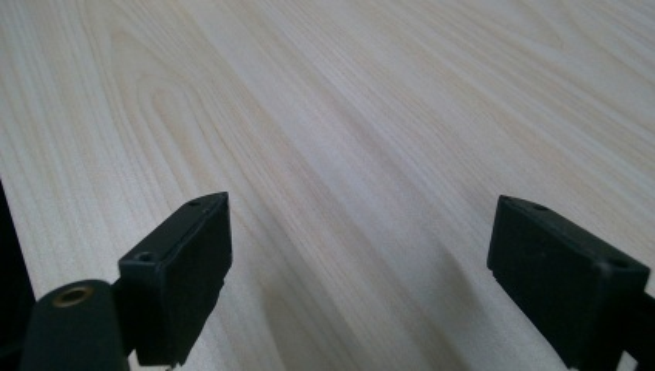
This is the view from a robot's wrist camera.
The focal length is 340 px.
Quick sanity check: point <115, 328> more than 37 mm out from the camera?
=> Yes.
point <249, 215> or point <601, 266> nearer to camera
=> Point <601, 266>.
Which lies at the greater depth: point <342, 285> or point <638, 283>?
=> Point <342, 285>.
Tell me the distance between the camera and point <149, 223>.
=> 132 mm.
How far off is point <448, 184> from whoever took this picture?
=> 135 mm.
